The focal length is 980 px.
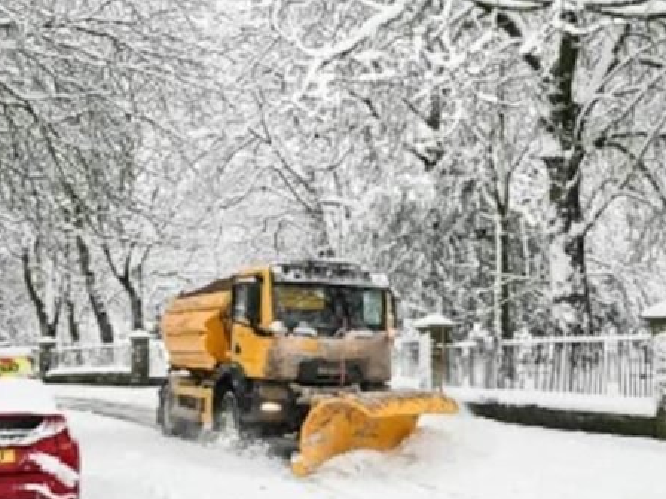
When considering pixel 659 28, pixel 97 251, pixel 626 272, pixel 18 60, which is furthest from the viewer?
pixel 97 251

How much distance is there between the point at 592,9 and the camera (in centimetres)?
1315

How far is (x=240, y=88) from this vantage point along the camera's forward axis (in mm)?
22159

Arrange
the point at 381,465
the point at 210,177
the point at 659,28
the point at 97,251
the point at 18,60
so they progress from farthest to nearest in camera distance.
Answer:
the point at 97,251
the point at 210,177
the point at 659,28
the point at 18,60
the point at 381,465

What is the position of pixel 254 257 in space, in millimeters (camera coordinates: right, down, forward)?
(-2557, 265, 31963)

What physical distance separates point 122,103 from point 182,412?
5.21 meters

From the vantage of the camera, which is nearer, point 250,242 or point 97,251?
point 250,242

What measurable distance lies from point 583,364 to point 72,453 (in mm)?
8727

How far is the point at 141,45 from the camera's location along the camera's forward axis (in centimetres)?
1382

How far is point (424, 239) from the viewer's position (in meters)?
21.9

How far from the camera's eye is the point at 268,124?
26.2 m

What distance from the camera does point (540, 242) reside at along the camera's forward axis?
2271cm

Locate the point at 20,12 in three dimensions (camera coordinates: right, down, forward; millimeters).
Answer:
(-4288, -3248, 13259)

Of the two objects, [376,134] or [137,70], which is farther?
[376,134]

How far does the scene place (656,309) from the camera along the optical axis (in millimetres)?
13072

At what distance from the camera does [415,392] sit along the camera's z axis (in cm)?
1175

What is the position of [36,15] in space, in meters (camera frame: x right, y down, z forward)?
(-4.11, -3.24, 13.41)

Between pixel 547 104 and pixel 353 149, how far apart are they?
562 cm

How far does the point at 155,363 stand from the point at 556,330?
54.2ft

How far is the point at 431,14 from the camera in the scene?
46.4ft

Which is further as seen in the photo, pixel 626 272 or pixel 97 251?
pixel 97 251

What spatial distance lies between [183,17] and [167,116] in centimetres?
148

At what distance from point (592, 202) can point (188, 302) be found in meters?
9.40
